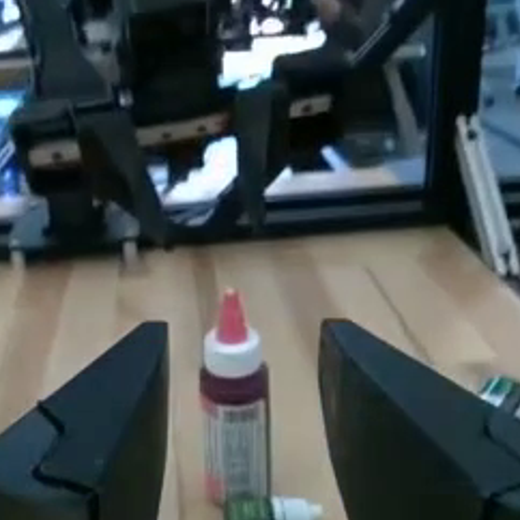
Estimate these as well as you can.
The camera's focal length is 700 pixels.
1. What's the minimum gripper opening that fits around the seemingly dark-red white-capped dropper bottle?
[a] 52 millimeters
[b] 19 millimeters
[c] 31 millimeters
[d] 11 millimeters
c
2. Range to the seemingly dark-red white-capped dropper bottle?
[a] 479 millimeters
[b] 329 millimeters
b
